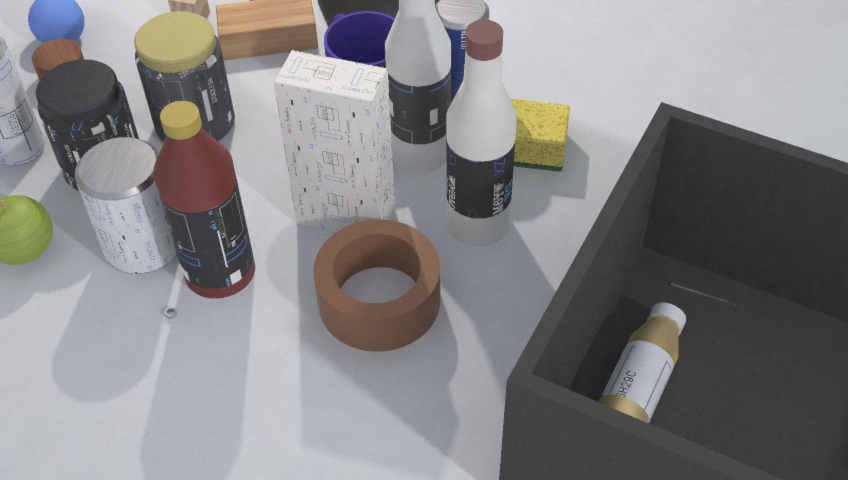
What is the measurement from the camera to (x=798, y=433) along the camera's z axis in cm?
89.5

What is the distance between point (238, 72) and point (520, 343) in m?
0.453

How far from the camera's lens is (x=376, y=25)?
1.100 metres

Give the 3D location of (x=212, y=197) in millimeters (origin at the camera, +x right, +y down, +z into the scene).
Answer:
(-172, -35, 897)

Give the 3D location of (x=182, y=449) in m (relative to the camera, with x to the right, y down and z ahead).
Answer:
(-0.196, 0.170, 0.898)

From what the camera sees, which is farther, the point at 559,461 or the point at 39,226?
the point at 39,226

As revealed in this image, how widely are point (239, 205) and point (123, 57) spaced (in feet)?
1.179

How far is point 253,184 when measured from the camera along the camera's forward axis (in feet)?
3.551

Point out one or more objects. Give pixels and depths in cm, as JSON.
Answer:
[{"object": "block", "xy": [265, 27], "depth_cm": 117.7}]

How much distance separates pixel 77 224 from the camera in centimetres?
105.3

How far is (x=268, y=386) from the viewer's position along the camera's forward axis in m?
0.934

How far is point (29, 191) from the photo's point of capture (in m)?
1.081

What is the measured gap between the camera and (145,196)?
943mm

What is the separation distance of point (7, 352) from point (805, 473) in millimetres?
675

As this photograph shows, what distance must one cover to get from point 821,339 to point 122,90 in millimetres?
670

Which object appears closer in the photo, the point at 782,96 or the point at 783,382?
the point at 783,382

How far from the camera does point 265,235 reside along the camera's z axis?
3.414ft

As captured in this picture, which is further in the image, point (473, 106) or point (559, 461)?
point (473, 106)
